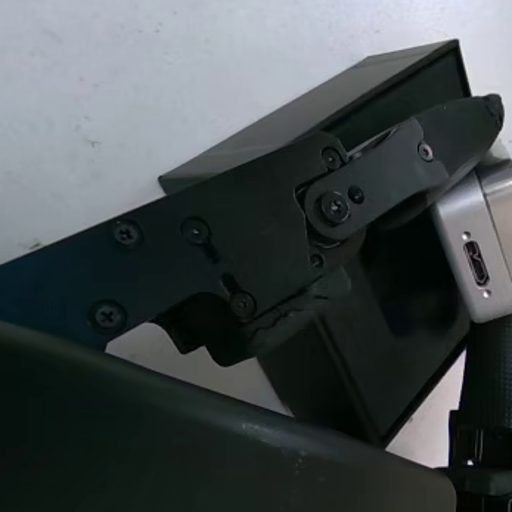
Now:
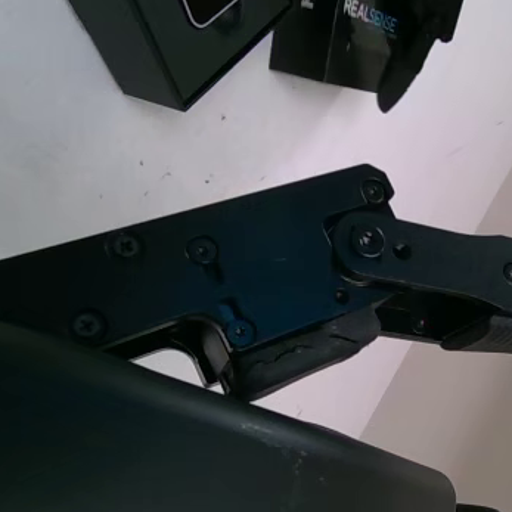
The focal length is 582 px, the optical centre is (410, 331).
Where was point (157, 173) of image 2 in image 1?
hidden
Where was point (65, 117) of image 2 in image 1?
hidden
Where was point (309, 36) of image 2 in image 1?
out of view
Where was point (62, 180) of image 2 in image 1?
out of view
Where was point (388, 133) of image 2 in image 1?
out of view
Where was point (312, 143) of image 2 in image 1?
hidden
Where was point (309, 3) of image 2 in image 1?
out of view
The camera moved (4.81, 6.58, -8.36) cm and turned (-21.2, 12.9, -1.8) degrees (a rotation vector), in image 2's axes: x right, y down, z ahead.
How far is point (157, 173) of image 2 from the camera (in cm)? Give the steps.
Match in image 1: hidden, so can't triangulate
Depth ≈ 28.7 cm
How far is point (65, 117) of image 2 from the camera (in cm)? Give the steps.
Match in image 1: hidden, so can't triangulate
Depth ≈ 23.5 cm
